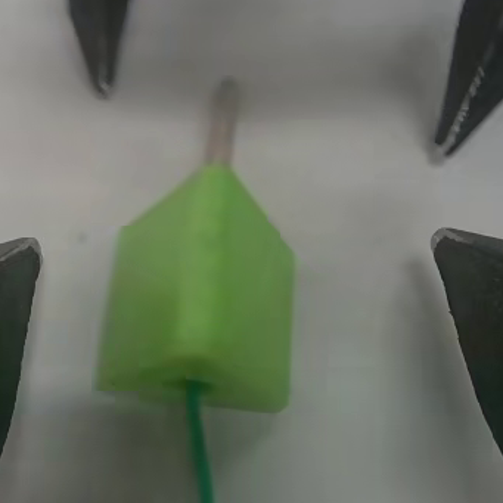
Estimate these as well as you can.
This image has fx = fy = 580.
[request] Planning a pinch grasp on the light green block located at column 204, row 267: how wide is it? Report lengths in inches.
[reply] 1.2 in
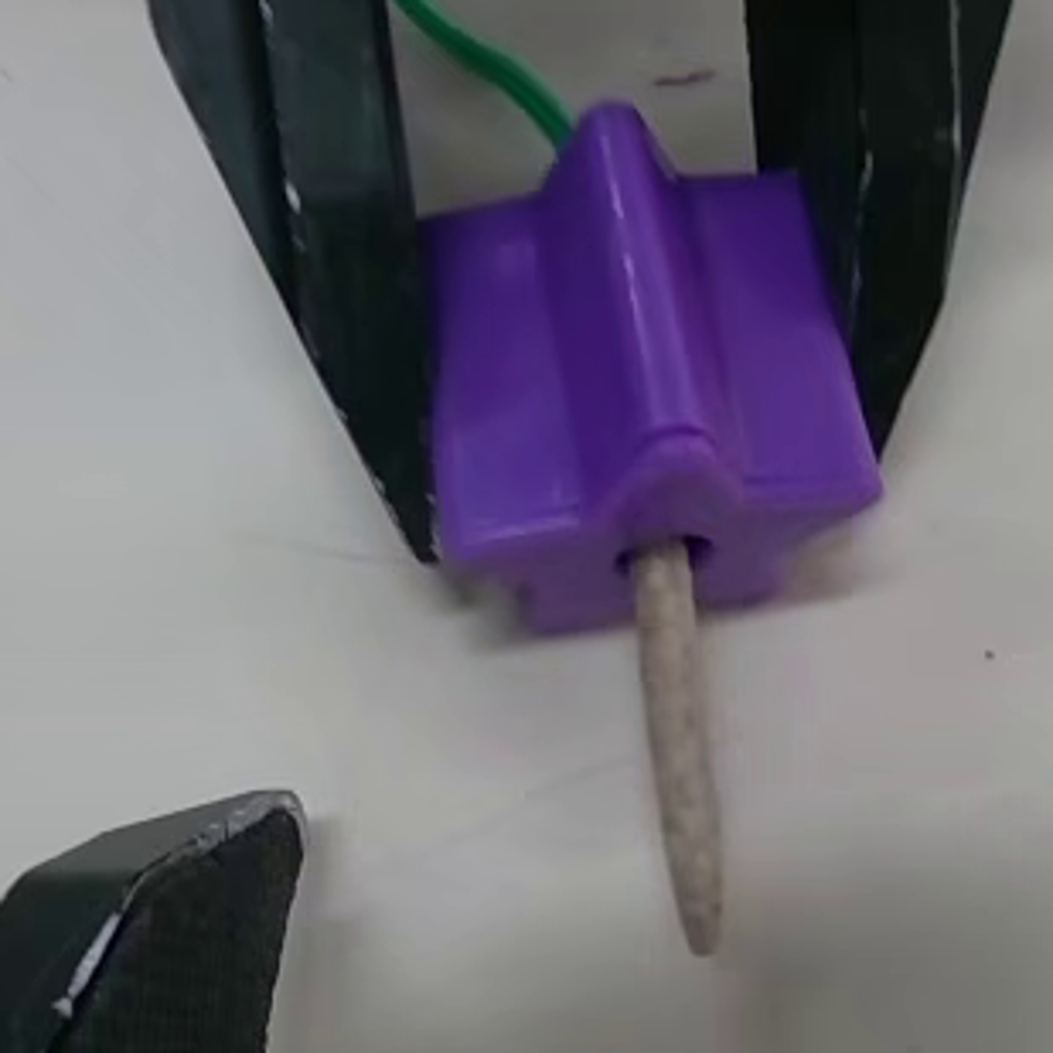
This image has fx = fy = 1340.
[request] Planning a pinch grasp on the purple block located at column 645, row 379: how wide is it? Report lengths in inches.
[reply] 1.2 in
